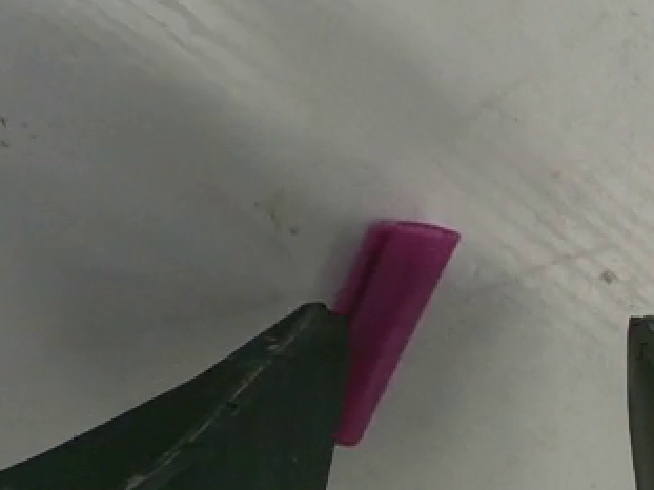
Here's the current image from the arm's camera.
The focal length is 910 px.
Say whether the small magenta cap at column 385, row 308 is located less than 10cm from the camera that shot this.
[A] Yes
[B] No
[B]
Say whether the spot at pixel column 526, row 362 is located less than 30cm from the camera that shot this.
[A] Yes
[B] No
[A]
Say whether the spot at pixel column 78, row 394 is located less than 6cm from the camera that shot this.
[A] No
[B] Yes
[A]
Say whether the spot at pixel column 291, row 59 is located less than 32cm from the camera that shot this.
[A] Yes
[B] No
[A]
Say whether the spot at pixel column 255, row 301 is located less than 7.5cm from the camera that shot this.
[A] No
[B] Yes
[A]
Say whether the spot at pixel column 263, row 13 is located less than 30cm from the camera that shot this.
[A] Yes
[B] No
[A]
